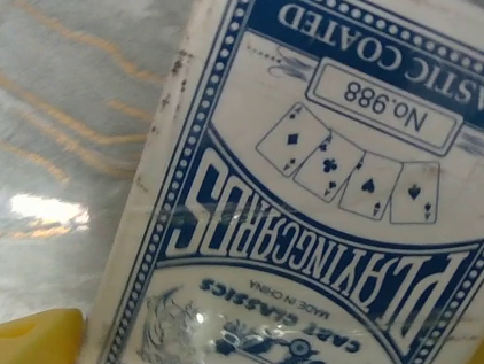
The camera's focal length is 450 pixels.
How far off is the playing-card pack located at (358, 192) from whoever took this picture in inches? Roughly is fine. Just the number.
3
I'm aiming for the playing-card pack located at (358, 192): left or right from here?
right
